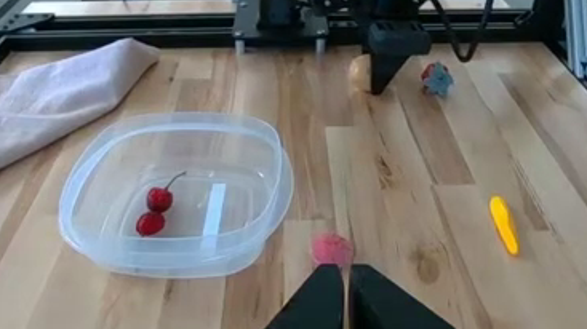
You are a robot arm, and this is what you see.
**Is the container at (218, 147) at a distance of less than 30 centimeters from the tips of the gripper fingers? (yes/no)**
No

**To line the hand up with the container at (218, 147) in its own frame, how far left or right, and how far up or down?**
Left by 9.9 centimeters, down by 7.1 centimeters

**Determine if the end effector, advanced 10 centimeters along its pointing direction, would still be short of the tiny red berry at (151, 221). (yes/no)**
Yes

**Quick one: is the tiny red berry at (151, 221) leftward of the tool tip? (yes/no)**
Yes

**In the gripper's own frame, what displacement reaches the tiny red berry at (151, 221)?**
Left by 13.8 centimeters, down by 10.5 centimeters, forward by 29.6 centimeters

